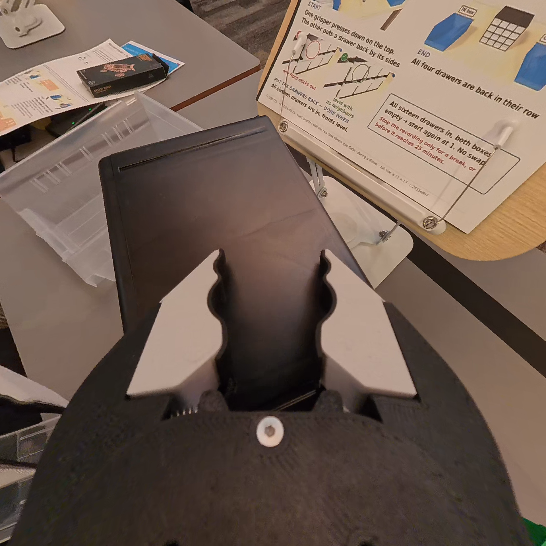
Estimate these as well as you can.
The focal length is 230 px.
the camera and the small black box located at column 121, row 74 less than 34 centimetres apart? no
What is the distance between the stand located at column 494, row 230 and the small black box located at column 121, row 74, measured point to point? Reply in plain English. Around 79.1 centimetres.
Along the viewing direction, how far away is pixel column 40, row 50? Reply in plain English. It's 65.9 centimetres away.
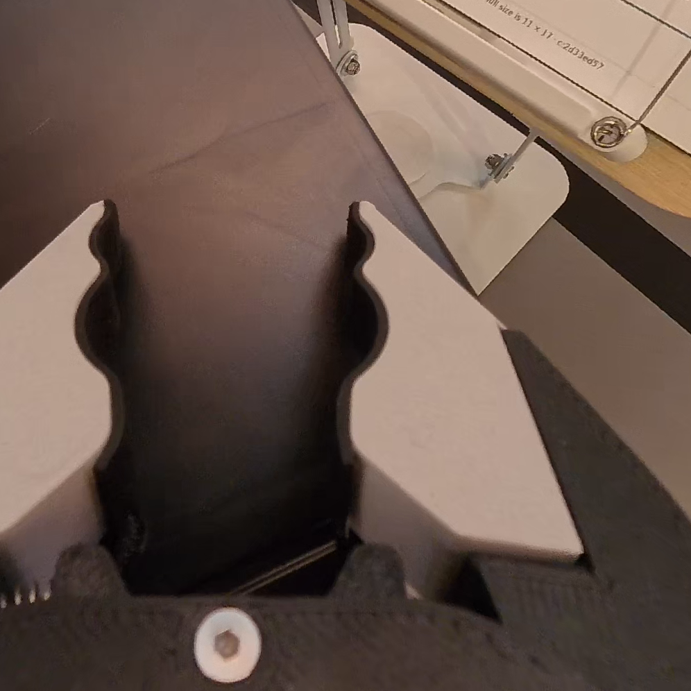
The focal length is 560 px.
the camera and the cabinet located at column 73, row 112 less than 40 centimetres apart? yes
What is the distance between the cabinet located at column 73, row 112 and pixel column 408, row 340, measured point to point? Reply in plain English. Around 13.1 centimetres.
Along the viewing direction, how far away is pixel column 32, row 63? Reply in plain English. It's 15.4 centimetres away.
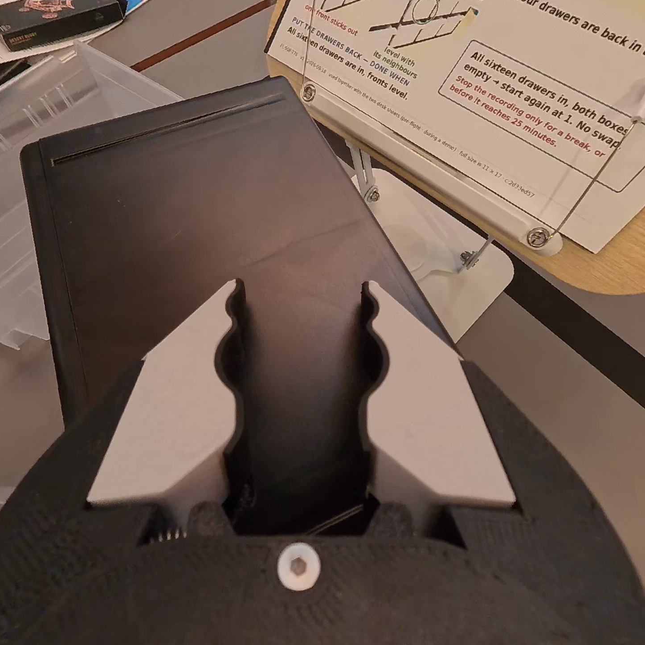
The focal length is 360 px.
the camera and the wooden stand located at column 642, row 238 less than 29 centimetres apart? yes
What is the distance between pixel column 614, row 257 and the wooden stand located at column 642, row 238, measured point to point? Reply in plain English. Around 1.5 centimetres.
Along the viewing direction, how far away is pixel column 201, row 322? Reply in plain English. It's 10.4 centimetres away.
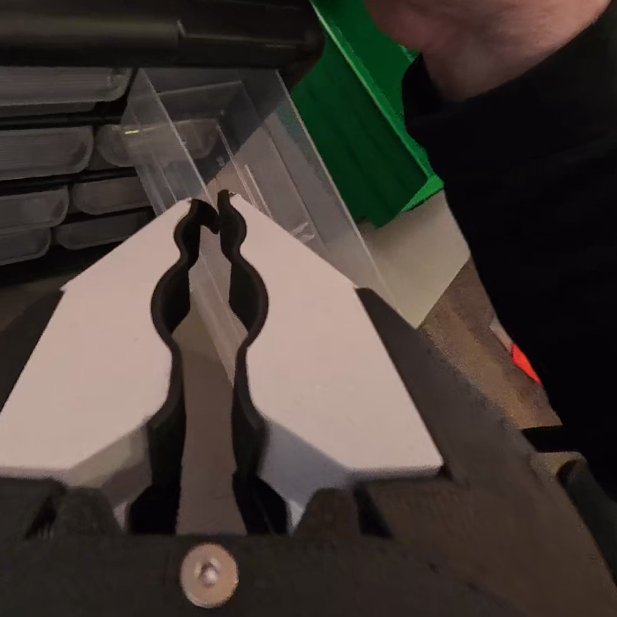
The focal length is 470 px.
the camera and the green bin located at column 362, row 123 less than 60 centimetres apart? yes
What is the distance between the green bin located at column 362, row 123 and pixel column 548, row 462, measured point to point? Reply in plain English. Around 112.1 centimetres.
Along the viewing direction, how far away is pixel column 548, row 462? Reply in plain English. It's 128.6 centimetres away.
